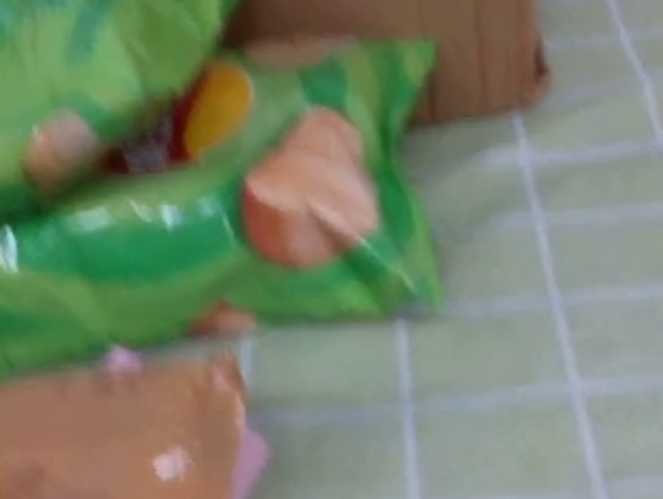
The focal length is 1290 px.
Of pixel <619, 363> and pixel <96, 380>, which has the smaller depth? Pixel <96, 380>.
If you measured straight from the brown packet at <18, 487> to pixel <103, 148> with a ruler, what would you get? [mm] 94 millimetres.
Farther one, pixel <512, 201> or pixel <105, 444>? Pixel <512, 201>.
